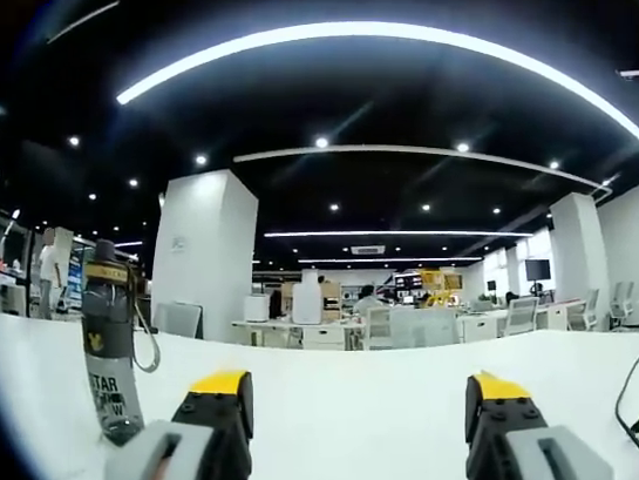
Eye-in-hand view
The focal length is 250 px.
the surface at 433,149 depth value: 259.8 centimetres
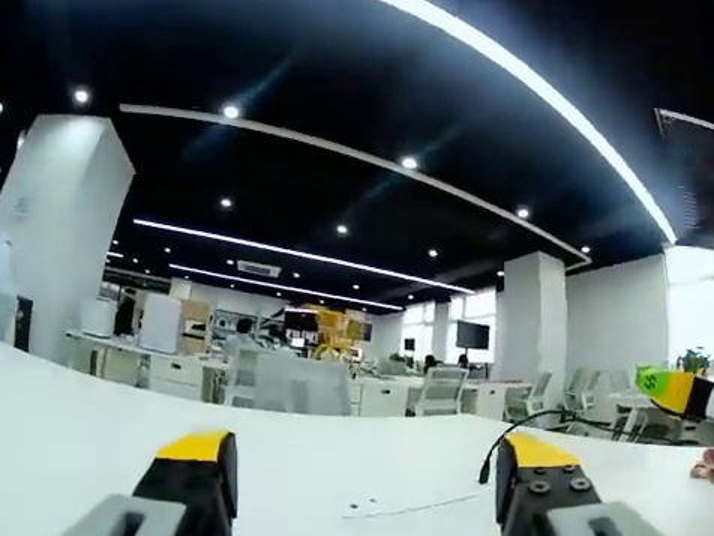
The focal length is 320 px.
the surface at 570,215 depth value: 341.9 centimetres
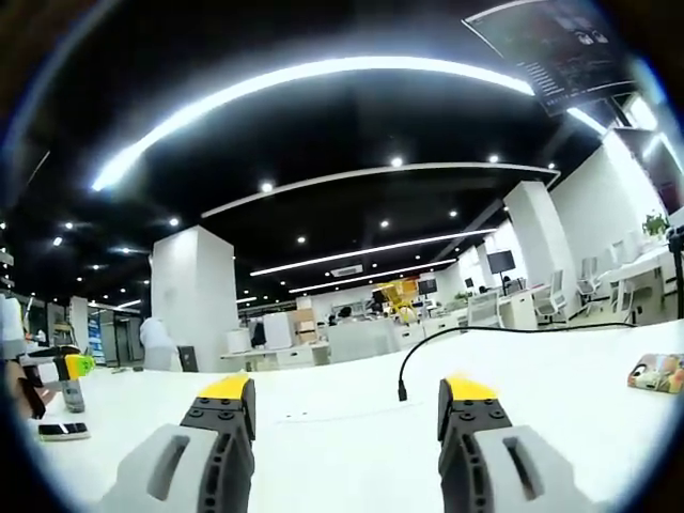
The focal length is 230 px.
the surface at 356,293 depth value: 567.4 centimetres
